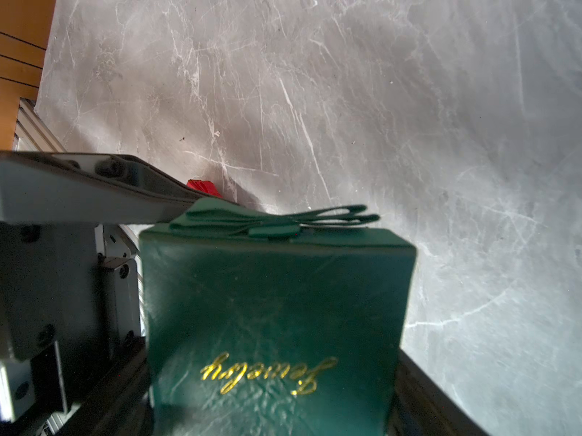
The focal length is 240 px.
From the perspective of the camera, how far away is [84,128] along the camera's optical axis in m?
0.37

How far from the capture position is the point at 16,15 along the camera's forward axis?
372mm

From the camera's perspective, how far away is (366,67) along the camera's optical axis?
0.21 m

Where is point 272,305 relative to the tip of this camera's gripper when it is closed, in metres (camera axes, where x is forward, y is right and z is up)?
(-0.021, 0.002, 0.024)

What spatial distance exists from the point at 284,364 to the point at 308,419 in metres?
0.02

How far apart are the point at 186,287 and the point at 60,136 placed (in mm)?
522

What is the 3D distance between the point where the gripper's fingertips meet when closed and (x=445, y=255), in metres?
0.18

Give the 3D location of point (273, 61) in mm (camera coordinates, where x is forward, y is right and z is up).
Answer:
(244, -19, 149)

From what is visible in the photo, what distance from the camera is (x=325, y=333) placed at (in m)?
0.08

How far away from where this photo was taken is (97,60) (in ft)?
1.12

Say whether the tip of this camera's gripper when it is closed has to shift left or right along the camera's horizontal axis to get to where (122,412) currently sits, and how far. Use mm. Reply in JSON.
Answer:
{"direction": "left", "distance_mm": 41}

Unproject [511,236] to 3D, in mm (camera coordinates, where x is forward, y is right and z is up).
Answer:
(195, 161, -13)

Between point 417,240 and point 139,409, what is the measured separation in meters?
0.21

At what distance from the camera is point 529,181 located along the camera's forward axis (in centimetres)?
18.8

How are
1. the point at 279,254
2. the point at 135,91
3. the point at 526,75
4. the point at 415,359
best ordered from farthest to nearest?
the point at 135,91 > the point at 415,359 > the point at 526,75 > the point at 279,254

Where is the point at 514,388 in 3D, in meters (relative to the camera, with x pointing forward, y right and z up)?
(0.206, 0.170, -0.122)

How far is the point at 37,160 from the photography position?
3.18 inches

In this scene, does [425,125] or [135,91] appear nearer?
[425,125]

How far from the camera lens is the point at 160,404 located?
0.08 m

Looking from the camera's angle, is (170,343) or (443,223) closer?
(170,343)

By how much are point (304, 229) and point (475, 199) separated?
7.16 inches

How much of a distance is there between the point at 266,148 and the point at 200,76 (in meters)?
0.12

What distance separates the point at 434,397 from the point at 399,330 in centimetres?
1.6

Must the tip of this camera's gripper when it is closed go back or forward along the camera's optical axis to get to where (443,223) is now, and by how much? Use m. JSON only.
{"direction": "forward", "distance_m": 0.114}

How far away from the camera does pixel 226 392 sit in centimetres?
7.9

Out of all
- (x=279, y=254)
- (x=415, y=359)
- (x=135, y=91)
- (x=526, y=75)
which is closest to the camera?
(x=279, y=254)

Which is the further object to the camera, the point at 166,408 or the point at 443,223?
the point at 443,223
